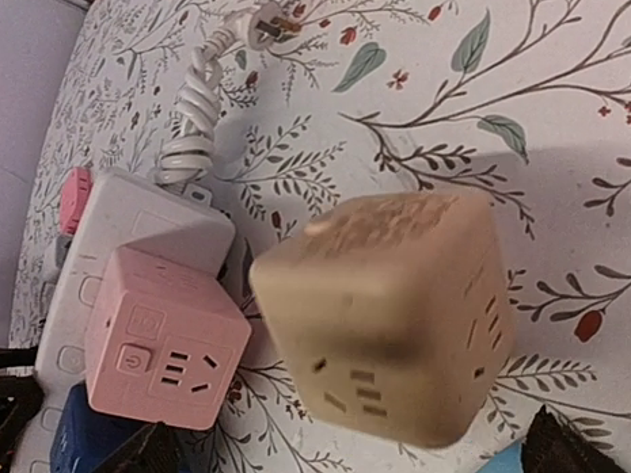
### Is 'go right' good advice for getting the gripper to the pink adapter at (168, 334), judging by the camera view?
no

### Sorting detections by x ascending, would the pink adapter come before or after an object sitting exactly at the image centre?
before

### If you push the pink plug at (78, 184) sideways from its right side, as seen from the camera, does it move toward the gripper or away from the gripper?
away from the gripper

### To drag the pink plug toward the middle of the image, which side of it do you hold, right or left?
right

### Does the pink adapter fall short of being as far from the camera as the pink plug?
yes

